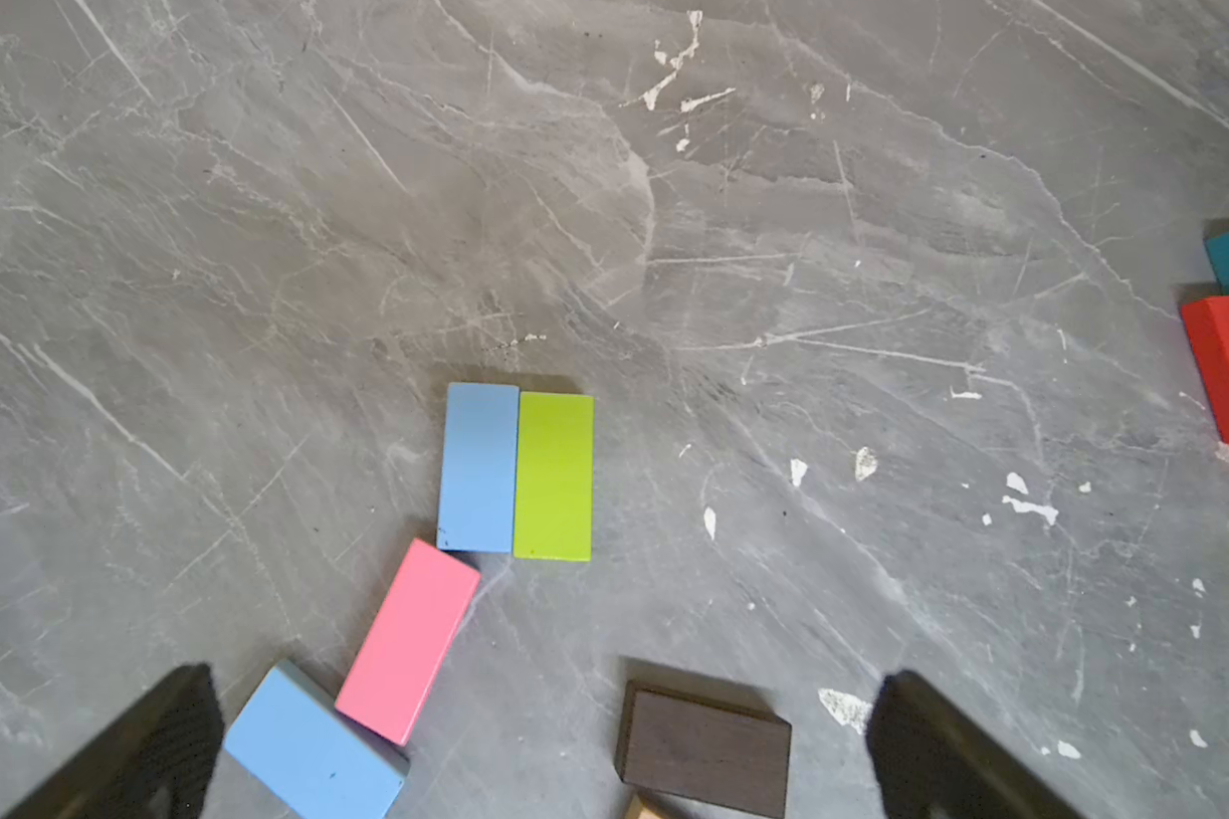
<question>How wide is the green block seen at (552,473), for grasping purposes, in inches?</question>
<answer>To grasp the green block seen at (552,473), the gripper must open about 1.2 inches.</answer>
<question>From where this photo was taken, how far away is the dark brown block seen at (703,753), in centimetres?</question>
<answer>From where the picture was taken, the dark brown block seen at (703,753) is about 24.2 centimetres away.</answer>
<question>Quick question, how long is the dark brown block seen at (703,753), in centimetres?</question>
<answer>The overall length of the dark brown block seen at (703,753) works out to 6.1 centimetres.</answer>
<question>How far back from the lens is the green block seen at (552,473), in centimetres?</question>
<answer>The green block seen at (552,473) sits 26.4 centimetres from the camera.</answer>
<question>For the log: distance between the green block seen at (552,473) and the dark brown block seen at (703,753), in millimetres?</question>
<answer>The distance separating the green block seen at (552,473) and the dark brown block seen at (703,753) is roughly 107 millimetres.</answer>
